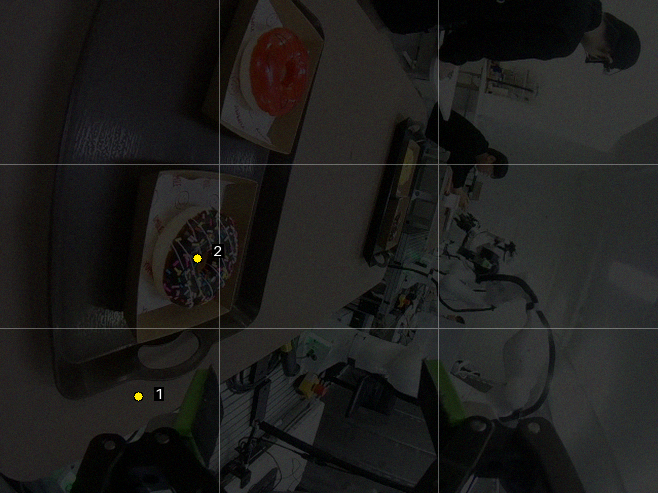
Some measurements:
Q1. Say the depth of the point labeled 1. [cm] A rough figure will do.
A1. 34 cm

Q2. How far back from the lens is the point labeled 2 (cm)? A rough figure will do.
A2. 31 cm

